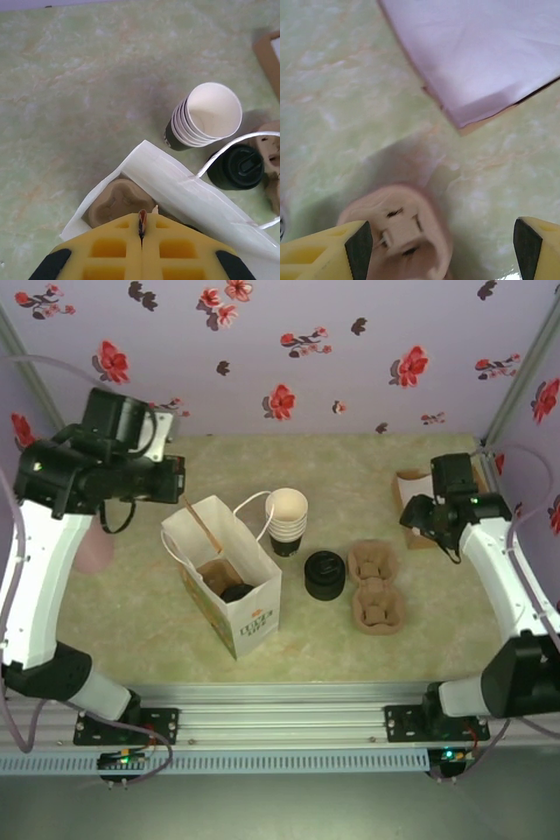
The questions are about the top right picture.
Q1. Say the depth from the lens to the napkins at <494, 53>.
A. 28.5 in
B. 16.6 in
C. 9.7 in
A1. C

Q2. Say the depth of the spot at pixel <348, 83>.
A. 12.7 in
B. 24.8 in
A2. A

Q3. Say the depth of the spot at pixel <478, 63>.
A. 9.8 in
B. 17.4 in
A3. A

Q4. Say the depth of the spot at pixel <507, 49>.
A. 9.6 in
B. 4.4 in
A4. A

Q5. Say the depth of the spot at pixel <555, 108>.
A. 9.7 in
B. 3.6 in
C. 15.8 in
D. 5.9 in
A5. A

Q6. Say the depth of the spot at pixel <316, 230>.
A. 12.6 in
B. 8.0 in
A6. A

